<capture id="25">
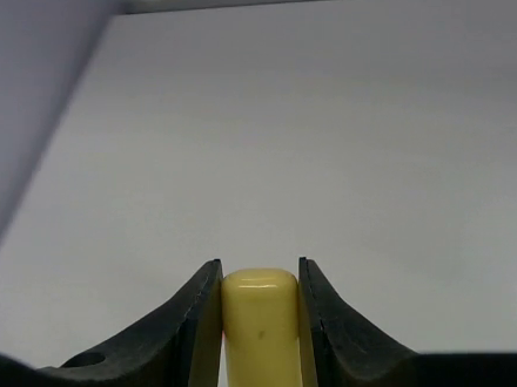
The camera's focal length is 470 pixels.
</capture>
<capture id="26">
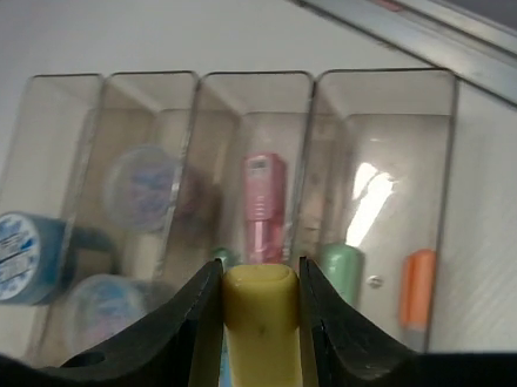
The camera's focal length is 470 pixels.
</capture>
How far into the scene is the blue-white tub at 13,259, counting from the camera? ~0.307 metres.
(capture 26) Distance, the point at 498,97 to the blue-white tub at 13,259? ~0.330 metres.
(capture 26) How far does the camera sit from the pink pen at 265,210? ~0.310 metres.
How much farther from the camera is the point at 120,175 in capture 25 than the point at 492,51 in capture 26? 0.234 metres.
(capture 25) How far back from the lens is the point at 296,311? ~0.140 metres.
